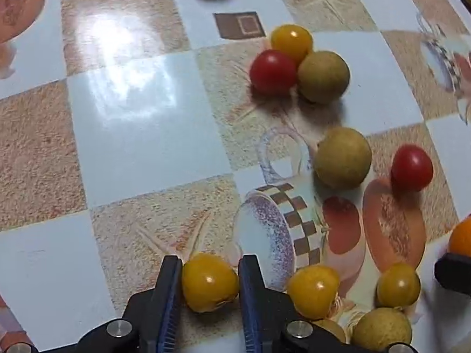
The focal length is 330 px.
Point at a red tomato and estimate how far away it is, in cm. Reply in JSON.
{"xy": [271, 73], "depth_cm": 14.3}
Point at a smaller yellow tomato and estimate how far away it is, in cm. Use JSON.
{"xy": [313, 286], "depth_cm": 12.0}
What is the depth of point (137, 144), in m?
0.143
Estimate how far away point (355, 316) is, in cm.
13.6
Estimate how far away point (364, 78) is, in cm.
17.0
